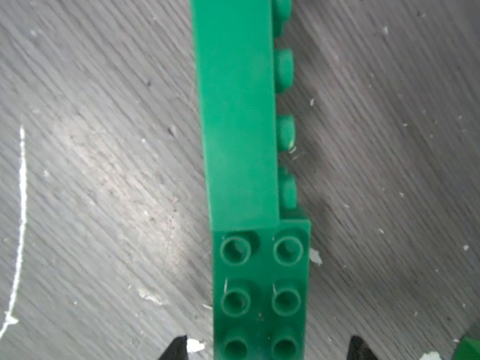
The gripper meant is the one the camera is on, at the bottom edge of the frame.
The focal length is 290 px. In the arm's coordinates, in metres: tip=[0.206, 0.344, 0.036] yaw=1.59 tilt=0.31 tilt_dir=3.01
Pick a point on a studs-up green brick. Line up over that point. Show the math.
Studs-up green brick: at (261, 313)
Spot straight below the gripper: (275, 350)
Gap right in the image ~ -0.006 m
Gap up in the image ~ 0.013 m
Image right, in the arm's axes = (cos(yaw), sin(yaw)) = (cos(1.59), sin(1.59)) = (-0.019, 1.000)
Image up, in the arm's axes = (-sin(yaw), cos(yaw)) = (-1.000, -0.019)
Move = gap right * image right + gap up * image up = -0.006 * (-0.019, 1.000) + 0.013 * (-1.000, -0.019) = (-0.013, -0.006) m
New position = tip + move = (0.206, 0.344) + (-0.013, -0.006) = (0.193, 0.338) m
Distance to move = sqrt((-0.013)**2 + (-0.006)**2) = 0.014 m
Lined up to begin with (within 0.02 m)? 0.014 < 0.02, so yes
